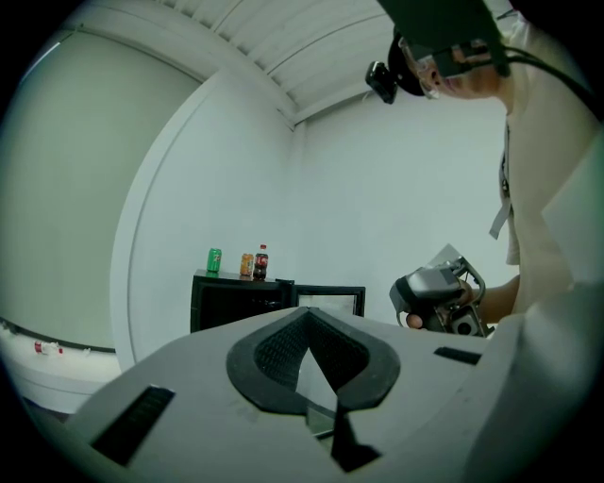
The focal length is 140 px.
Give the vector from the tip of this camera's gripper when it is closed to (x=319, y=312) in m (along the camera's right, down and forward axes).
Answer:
(0.003, 0.001, -0.012)

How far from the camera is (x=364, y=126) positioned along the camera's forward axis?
1.04 m

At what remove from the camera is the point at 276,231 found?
1185 mm

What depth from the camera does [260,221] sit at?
3.469ft

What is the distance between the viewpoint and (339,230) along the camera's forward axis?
3.241 ft

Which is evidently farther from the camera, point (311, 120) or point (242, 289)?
point (311, 120)

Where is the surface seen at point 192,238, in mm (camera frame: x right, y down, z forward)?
(-621, -8, 675)

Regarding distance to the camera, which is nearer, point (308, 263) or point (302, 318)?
point (302, 318)

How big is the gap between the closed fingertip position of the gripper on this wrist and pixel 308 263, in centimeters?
95.8

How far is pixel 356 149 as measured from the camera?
3.426ft

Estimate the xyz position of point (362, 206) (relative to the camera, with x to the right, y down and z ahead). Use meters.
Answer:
(0.404, -0.233, 0.934)

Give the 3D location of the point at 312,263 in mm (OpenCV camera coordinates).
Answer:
(61, 179, 1041)

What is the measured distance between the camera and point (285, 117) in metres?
1.34

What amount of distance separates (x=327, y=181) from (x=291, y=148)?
0.66 m

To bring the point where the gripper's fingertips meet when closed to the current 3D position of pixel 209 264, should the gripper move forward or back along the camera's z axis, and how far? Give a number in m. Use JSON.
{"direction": "forward", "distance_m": 0.518}

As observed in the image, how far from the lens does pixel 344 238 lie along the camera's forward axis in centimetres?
95.8

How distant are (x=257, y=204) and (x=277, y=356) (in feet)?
3.57

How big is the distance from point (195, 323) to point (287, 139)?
1.70m

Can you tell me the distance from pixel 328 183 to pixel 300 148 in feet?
1.89

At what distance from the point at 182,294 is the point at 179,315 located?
11.8 cm

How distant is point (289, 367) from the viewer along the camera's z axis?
0.259ft

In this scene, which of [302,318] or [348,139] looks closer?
[302,318]

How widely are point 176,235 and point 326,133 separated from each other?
5.044 ft

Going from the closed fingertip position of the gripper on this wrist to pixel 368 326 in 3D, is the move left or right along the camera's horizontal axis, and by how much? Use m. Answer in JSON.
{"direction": "right", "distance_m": 0.031}

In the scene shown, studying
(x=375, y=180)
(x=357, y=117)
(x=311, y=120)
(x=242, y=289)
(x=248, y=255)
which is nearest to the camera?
(x=242, y=289)

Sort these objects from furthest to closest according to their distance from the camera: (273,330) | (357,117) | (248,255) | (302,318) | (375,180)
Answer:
1. (357,117)
2. (375,180)
3. (248,255)
4. (302,318)
5. (273,330)

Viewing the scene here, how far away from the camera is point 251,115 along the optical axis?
982 millimetres
